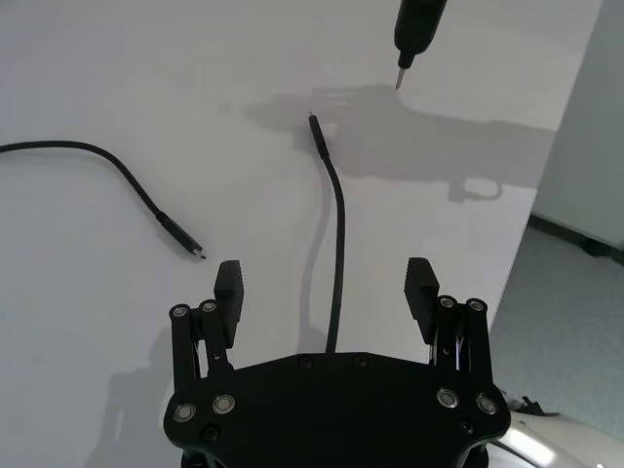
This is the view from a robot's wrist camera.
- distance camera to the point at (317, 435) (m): 0.09
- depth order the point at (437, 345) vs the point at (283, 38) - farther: point at (283, 38)
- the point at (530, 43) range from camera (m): 0.36
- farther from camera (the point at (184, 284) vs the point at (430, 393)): point at (184, 284)
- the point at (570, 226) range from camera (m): 1.29
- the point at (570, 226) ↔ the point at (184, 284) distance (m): 1.44
